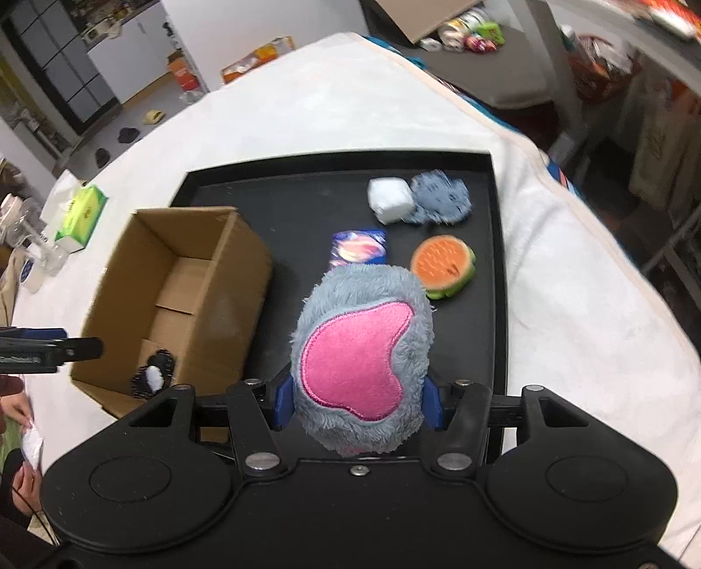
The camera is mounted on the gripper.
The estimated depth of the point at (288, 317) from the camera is 32.3 cm.
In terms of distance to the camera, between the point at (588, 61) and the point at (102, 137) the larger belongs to the point at (102, 137).
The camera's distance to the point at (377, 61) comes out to 52.2 cm.
